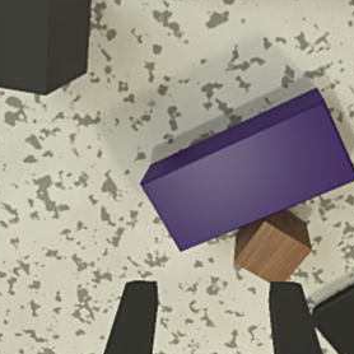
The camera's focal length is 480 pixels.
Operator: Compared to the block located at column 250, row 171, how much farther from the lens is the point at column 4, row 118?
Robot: ~4.5 cm
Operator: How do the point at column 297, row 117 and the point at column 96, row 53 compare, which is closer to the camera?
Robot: the point at column 297, row 117
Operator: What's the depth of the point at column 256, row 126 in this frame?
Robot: ~24.8 cm
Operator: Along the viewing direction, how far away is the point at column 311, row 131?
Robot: ~23.7 cm
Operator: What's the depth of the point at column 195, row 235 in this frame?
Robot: ~27.0 cm
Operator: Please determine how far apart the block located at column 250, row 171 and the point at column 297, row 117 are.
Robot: ~3.7 cm
